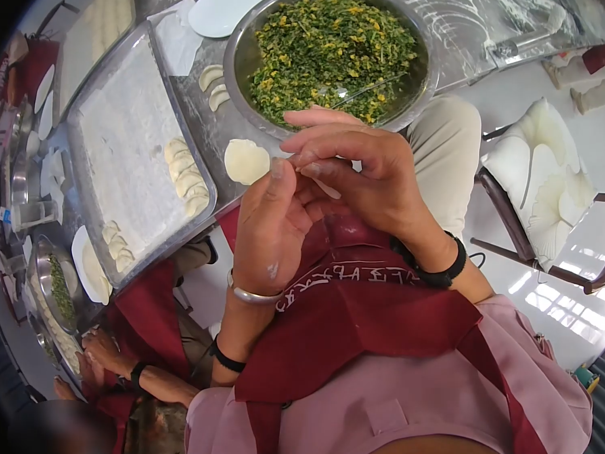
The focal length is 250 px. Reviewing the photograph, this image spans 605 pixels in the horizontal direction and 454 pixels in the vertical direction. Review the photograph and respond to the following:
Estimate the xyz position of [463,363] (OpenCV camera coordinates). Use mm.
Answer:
(127, 112, 148)

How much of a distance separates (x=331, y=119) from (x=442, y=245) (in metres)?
0.159

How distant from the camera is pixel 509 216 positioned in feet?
1.619

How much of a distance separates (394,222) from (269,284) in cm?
11.8

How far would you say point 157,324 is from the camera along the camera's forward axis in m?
0.549

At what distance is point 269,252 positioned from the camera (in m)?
0.189

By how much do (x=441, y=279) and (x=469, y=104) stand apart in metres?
0.307

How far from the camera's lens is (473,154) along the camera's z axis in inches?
13.07

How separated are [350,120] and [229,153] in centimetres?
24.1

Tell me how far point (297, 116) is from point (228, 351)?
25.0cm

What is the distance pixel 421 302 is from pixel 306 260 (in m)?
0.227

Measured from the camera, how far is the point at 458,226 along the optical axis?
0.378 metres

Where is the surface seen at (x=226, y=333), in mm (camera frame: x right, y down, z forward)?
(-85, 113, 244)

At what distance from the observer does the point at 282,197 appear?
0.588ft

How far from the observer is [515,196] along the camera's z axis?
44.0 cm

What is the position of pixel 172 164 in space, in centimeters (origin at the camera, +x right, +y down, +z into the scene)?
(-21.9, -10.2, 36.7)

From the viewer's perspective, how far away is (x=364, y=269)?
323 mm

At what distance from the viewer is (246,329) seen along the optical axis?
0.238 metres
